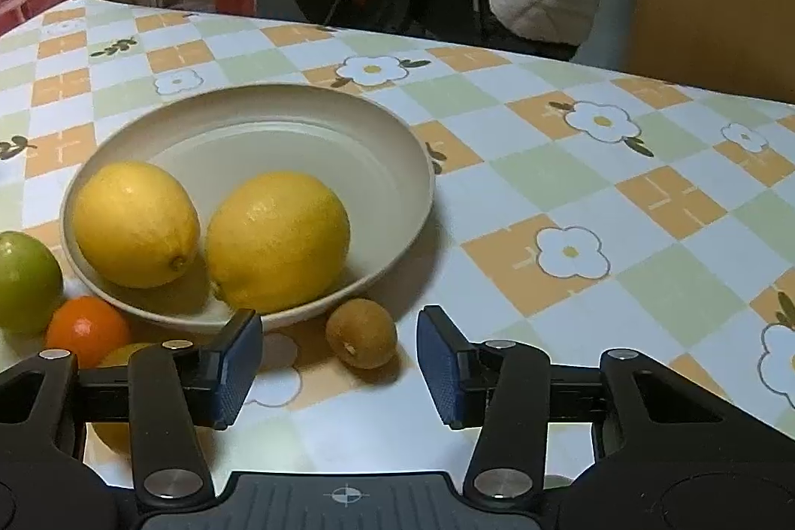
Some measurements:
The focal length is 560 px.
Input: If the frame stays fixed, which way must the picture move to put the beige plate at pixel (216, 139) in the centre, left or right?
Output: right
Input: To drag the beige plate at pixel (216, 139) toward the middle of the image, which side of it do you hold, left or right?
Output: right
